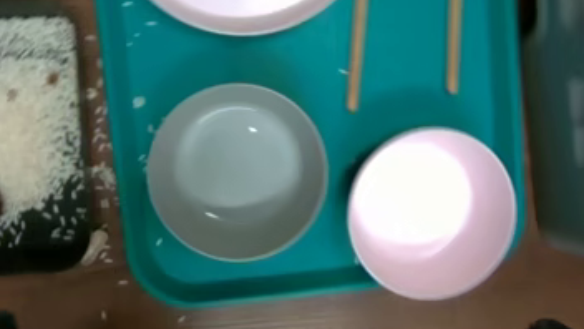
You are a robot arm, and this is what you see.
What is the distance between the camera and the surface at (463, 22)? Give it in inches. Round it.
16
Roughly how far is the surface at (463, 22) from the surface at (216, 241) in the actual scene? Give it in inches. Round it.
10
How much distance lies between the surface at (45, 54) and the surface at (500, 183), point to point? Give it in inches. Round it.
13
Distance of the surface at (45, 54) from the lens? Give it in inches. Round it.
15
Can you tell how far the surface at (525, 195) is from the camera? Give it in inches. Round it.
17
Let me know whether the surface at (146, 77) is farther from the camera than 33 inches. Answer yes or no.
no
